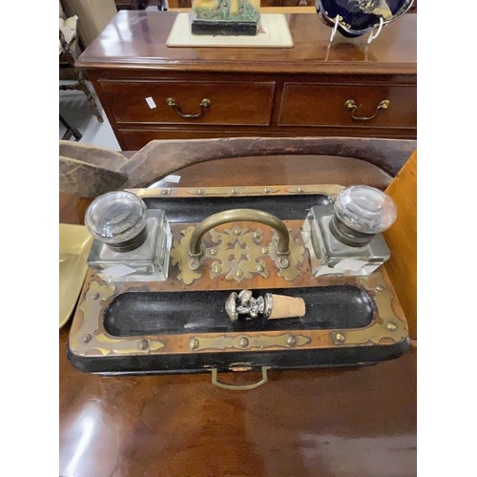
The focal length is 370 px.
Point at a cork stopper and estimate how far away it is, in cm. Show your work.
Pixel: (284, 306)
Opposite edges: (265, 305), (304, 308)
Size in pixels = √((304 − 265)² + (308 − 305)²) = 39 px
Physical size ≈ 4.0 cm
Distance from the camera = focal length × physical size / size in pixels = 370 × 4.0 / 39 = 37.9 cm
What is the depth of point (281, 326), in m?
0.378
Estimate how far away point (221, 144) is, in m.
0.531
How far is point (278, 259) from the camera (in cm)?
40.7
